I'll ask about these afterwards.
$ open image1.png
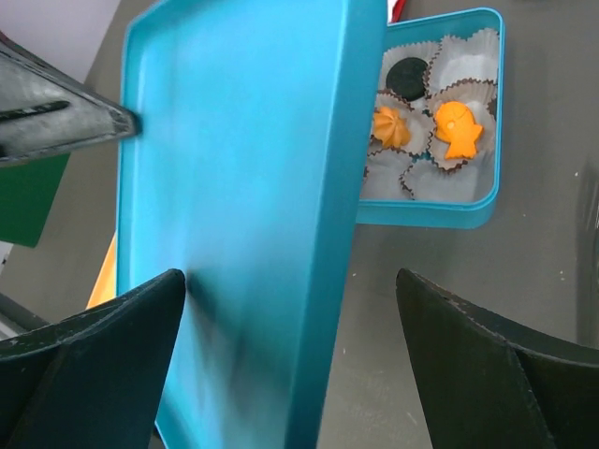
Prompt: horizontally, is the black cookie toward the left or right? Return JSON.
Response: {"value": "right"}

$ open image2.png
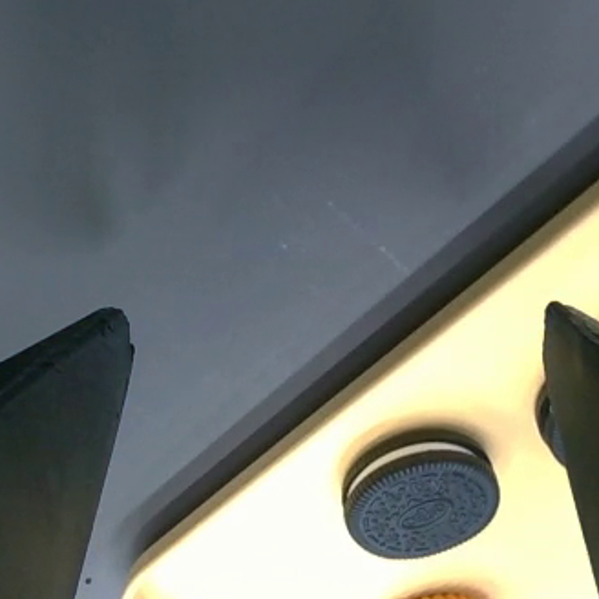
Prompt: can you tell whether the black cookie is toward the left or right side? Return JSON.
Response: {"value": "right"}

